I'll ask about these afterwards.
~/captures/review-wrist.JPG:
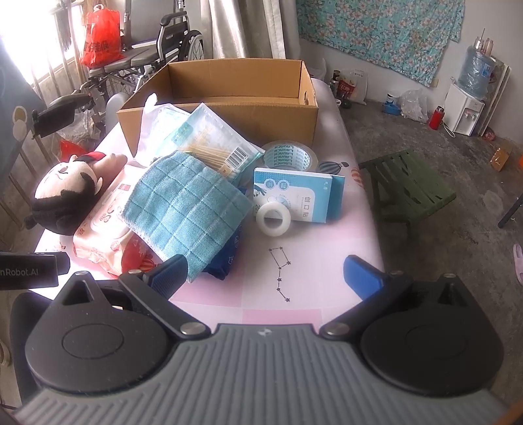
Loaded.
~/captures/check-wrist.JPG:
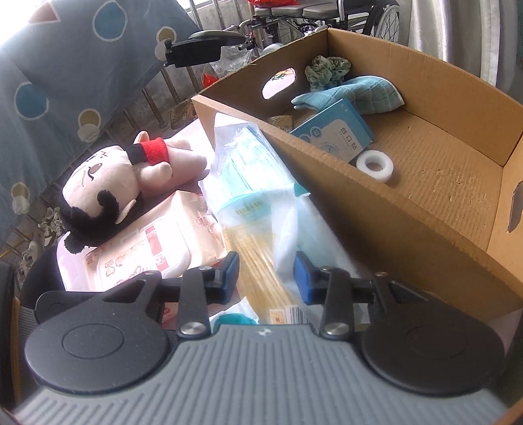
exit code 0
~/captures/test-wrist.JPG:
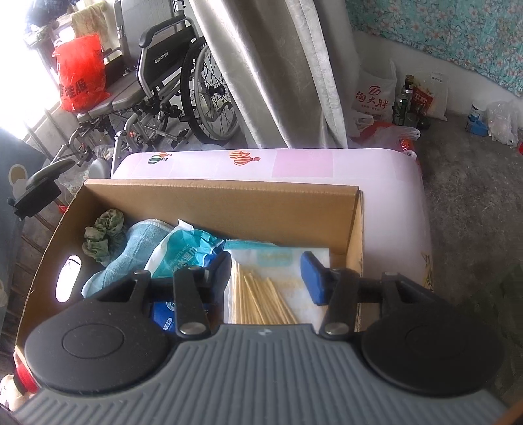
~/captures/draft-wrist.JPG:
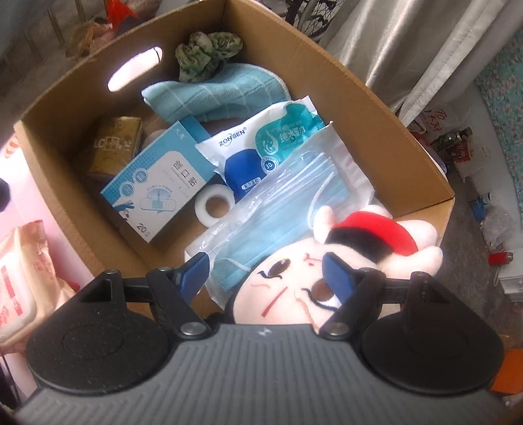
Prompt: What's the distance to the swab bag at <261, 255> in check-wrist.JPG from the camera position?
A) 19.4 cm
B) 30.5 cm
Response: A

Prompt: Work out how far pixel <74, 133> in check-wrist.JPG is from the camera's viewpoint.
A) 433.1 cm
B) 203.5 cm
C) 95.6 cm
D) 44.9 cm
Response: C

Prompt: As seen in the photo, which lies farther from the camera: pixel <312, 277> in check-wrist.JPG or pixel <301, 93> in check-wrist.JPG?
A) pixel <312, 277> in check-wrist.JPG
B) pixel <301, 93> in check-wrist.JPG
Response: B

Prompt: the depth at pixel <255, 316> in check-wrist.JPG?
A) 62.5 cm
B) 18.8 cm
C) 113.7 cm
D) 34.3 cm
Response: B

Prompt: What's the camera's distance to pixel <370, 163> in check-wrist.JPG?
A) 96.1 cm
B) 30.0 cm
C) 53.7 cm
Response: B

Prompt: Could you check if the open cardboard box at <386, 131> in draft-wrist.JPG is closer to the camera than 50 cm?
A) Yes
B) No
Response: A

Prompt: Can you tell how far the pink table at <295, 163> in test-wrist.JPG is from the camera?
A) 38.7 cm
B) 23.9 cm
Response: A

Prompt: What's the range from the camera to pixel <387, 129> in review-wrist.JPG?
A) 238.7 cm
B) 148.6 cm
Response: B

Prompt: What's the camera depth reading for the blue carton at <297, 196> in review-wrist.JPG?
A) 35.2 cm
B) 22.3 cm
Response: A

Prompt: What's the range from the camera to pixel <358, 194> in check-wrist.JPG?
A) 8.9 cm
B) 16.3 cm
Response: B

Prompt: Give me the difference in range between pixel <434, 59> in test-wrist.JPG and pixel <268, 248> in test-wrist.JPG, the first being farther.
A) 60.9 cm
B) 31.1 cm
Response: A

